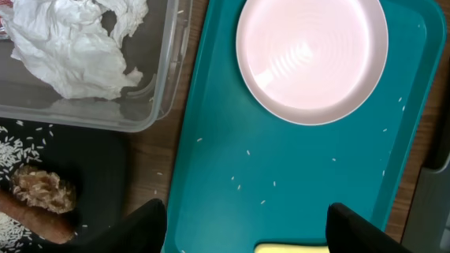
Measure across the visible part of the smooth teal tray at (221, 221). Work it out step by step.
Actual size ≈ 30.2 cm
Edge pixels: (187, 103), (409, 149)
Size in pixels = √((409 - 187)² + (149 - 103)²) = 227 px
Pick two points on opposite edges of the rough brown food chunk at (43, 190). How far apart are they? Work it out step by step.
Actual size ≈ 3.8 cm
Edge pixels: (39, 207), (49, 173)
Size in pixels = √((49 - 39)² + (207 - 173)²) = 35 px
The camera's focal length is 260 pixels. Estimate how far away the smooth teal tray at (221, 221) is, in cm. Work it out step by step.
Distance = focal length · actual size / size in pixels = 260 · 30.2 / 227 = 34.6 cm
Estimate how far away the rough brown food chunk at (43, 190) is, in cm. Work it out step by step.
Distance = focal length · actual size / size in pixels = 260 · 3.8 / 35 = 28.2 cm
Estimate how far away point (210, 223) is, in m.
0.331
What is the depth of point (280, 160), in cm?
33.2
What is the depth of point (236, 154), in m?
0.321
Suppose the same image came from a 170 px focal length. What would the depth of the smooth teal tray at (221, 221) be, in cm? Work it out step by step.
Distance = focal length · actual size / size in pixels = 170 · 30.2 / 227 = 22.6 cm
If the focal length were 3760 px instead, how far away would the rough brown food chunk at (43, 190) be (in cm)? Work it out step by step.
Distance = focal length · actual size / size in pixels = 3760 · 3.8 / 35 = 408.2 cm
